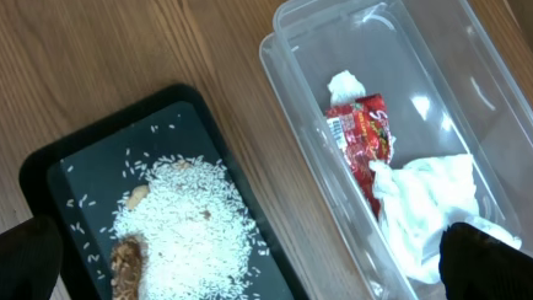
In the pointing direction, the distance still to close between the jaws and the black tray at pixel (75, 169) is 10.2 inches.
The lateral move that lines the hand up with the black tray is 7.1 inches to the left.
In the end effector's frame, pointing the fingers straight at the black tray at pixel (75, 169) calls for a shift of 7.1 inches to the left and 6.7 inches down.
